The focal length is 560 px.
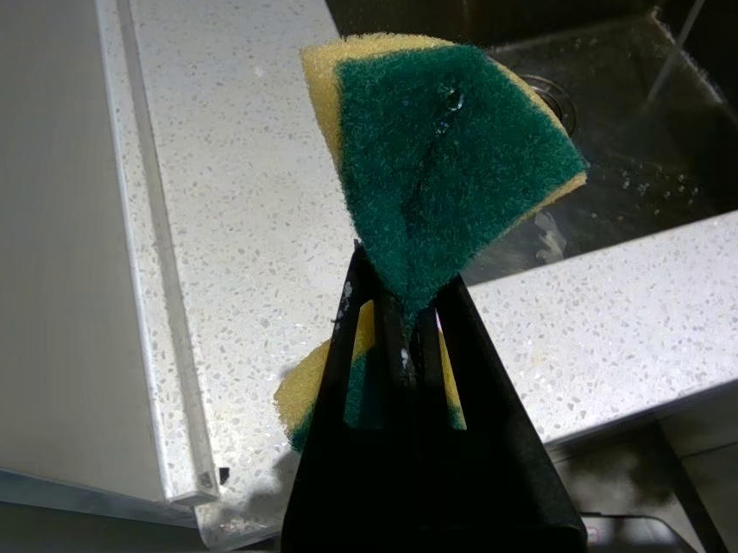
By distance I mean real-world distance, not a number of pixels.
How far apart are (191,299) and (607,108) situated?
0.545 meters

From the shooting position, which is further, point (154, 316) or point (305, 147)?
point (305, 147)

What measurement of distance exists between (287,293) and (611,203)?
409 millimetres

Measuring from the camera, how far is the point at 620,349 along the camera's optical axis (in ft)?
1.046

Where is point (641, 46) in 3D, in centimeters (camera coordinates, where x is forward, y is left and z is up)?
(70.8, -33.8, 28.7)

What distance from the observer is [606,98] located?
0.667 metres

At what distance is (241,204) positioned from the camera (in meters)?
0.363

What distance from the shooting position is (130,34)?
1.348ft

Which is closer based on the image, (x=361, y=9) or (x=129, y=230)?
(x=129, y=230)

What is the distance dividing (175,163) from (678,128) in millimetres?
564

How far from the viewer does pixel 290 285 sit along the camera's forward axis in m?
0.338

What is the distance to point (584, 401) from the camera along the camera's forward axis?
305 millimetres

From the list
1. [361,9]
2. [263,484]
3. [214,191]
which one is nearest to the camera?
[263,484]

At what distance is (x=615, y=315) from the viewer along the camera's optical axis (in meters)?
0.327

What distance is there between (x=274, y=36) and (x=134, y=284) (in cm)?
23.9

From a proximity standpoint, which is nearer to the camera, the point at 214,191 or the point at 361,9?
the point at 214,191

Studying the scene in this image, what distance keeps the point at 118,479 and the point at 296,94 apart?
0.959 feet

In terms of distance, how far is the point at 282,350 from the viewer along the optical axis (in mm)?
320

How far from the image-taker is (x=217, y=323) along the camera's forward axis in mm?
326

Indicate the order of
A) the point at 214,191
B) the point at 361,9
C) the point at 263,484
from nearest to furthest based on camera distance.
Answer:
the point at 263,484
the point at 214,191
the point at 361,9

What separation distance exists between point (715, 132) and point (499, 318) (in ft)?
1.621

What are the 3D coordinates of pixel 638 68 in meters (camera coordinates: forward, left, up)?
(0.692, -0.326, 0.252)

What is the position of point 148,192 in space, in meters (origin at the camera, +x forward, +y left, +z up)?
(0.328, 0.130, 0.049)
